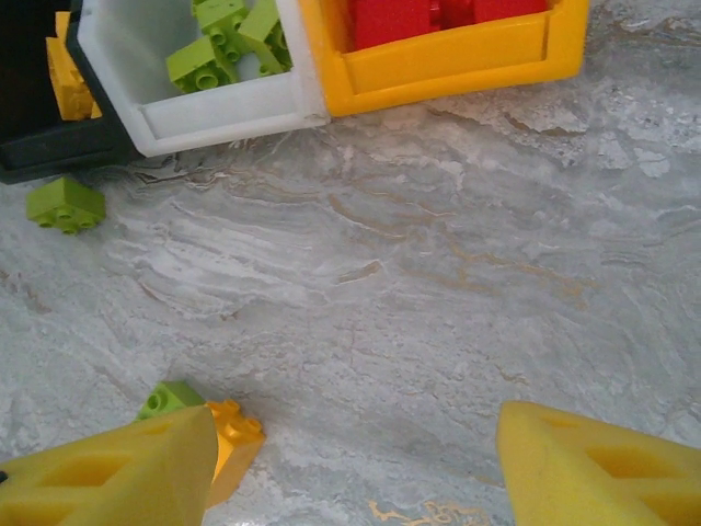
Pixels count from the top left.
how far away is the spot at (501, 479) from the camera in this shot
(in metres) 0.188 m
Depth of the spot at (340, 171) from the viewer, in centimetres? 24.7 cm
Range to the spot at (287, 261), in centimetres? 24.4 cm
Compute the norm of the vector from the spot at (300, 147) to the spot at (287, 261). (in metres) 0.071 m
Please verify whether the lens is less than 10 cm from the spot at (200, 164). no
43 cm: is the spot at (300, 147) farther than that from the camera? no
